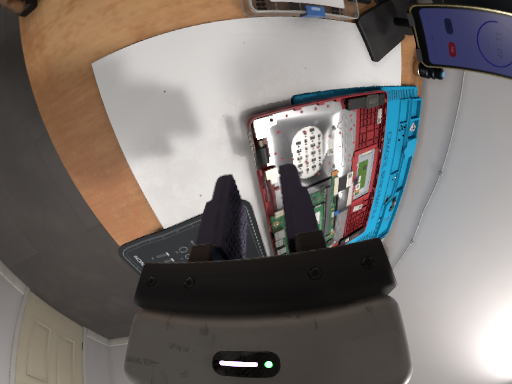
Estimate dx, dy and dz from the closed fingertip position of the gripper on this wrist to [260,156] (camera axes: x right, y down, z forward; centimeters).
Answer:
(0.1, -3.5, 6.5)

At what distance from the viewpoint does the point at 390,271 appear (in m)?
0.05

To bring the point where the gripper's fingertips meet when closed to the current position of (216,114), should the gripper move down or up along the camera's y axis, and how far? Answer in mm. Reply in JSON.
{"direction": "up", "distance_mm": 72}

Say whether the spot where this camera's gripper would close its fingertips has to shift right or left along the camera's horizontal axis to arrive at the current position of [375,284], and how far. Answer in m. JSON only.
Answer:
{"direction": "right", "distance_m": 0.033}

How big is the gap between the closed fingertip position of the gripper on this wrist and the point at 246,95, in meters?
0.10

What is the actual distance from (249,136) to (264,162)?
39 mm

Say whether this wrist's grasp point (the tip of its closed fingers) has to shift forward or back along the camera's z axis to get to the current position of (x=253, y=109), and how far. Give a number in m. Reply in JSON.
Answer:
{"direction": "forward", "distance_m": 0.054}

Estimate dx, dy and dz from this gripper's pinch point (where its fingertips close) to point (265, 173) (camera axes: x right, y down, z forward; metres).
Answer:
(0.007, -0.020, 0.082)

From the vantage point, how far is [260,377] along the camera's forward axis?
0.04m

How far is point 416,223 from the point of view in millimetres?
401

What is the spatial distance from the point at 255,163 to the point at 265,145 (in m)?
0.02

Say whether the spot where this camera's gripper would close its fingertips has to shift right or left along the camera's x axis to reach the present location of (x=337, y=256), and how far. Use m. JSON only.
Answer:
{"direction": "right", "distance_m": 0.023}

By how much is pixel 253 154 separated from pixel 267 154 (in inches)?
0.87

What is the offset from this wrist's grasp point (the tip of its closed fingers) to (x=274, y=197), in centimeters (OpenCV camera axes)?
(1.9, 0.7, 11.5)

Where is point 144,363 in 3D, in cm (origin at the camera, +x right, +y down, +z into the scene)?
(-3.6, 5.6, 4.1)

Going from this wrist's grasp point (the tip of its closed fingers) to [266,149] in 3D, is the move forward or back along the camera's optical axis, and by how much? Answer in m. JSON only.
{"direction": "forward", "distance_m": 0.062}

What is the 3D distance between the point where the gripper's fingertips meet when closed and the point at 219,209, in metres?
0.04

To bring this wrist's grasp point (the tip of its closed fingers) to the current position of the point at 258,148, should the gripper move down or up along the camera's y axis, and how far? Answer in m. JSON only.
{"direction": "up", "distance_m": 0.042}

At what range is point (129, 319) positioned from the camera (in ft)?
4.81

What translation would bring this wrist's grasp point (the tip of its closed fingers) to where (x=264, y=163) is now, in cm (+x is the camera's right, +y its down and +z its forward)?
(0.5, -2.9, 6.9)
